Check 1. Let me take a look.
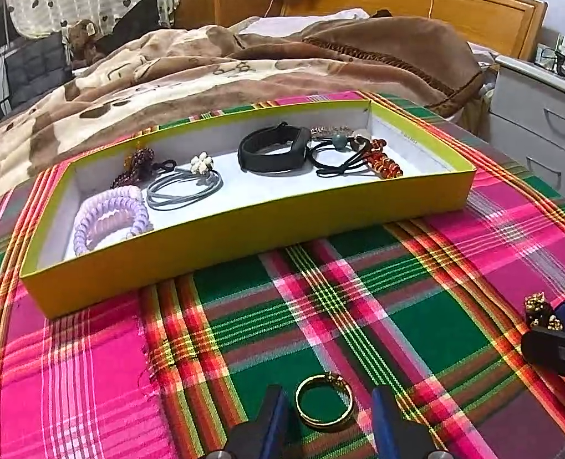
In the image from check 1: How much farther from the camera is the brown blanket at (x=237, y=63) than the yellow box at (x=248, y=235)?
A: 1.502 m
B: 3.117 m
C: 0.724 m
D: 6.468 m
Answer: C: 0.724 m
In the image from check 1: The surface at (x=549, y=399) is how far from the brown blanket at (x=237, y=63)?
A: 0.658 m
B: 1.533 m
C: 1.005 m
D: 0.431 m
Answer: C: 1.005 m
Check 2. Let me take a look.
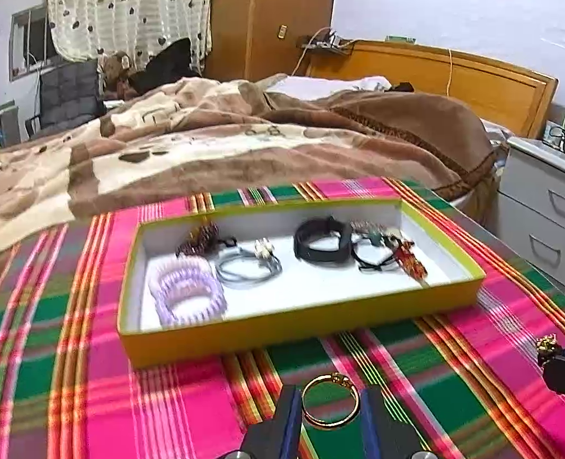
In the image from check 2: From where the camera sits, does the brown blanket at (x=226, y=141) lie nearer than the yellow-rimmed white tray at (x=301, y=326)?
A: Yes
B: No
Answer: B: No
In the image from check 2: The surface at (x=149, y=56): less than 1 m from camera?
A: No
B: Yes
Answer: A: No
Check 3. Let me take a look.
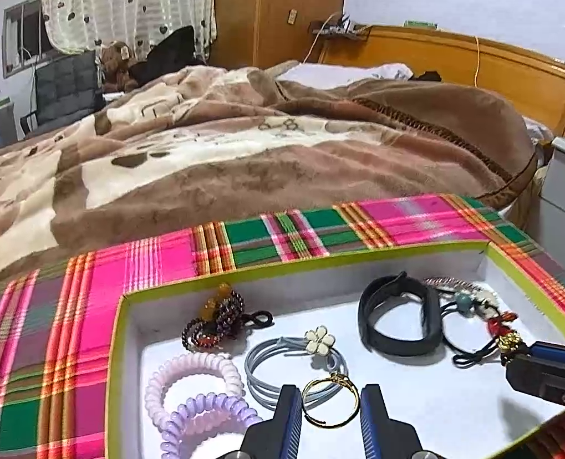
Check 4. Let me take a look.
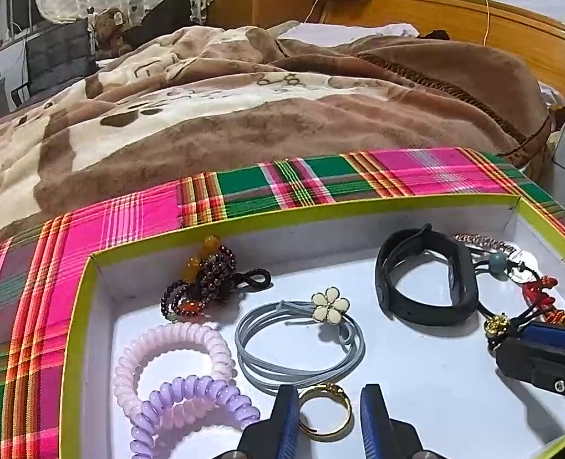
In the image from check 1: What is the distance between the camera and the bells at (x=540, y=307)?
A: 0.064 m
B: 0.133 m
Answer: B: 0.133 m
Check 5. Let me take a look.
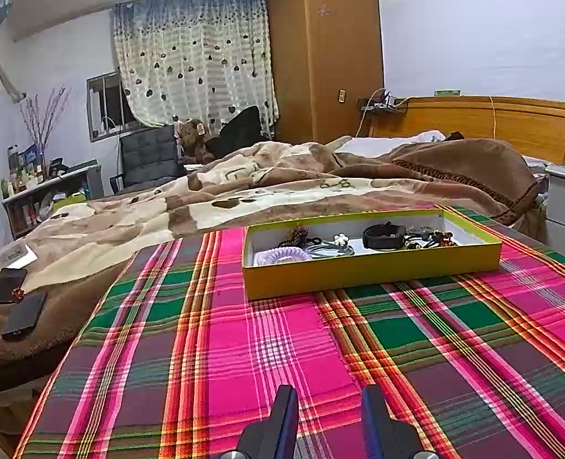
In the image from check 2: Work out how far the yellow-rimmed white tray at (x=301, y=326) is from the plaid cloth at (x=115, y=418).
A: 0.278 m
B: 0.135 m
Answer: B: 0.135 m
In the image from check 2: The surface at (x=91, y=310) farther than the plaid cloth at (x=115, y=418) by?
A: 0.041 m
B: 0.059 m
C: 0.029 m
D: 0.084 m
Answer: D: 0.084 m
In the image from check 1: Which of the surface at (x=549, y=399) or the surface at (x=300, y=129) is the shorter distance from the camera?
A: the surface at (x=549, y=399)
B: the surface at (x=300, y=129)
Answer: A: the surface at (x=549, y=399)
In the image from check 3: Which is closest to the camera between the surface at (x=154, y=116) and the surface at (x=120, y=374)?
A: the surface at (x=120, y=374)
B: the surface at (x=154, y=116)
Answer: A: the surface at (x=120, y=374)
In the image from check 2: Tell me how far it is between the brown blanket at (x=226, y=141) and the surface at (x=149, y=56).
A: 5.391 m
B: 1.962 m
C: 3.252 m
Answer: B: 1.962 m
